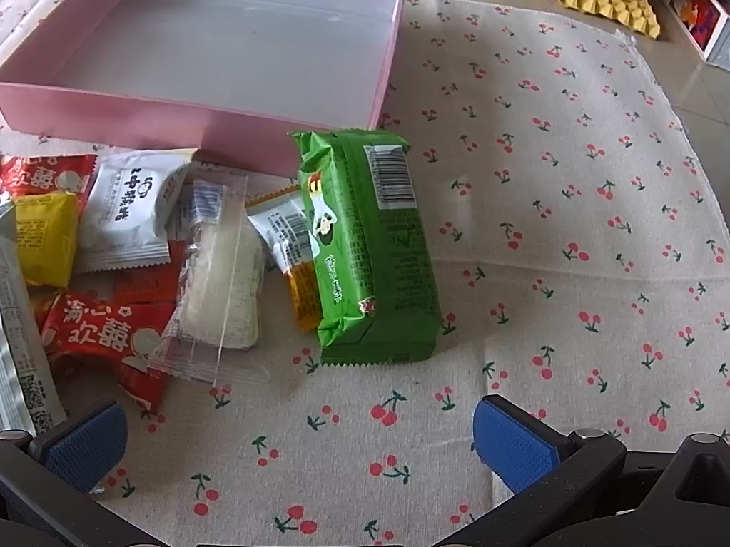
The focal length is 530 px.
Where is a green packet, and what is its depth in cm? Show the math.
Location: (369, 243)
Opposite edges: (354, 130), (383, 362)
Size in pixels = √((383 - 354)² + (362 - 130)²) = 234 px
Physical size ≈ 10.7 cm
Distance = focal length · physical size / size in pixels = 530 · 10.7 / 234 = 24.2 cm
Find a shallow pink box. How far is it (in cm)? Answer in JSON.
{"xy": [214, 53], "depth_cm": 37.1}
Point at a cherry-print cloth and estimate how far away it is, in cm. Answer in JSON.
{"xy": [594, 288], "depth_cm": 27.0}
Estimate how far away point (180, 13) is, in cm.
39.9
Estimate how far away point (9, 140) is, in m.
0.325
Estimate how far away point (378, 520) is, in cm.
20.9
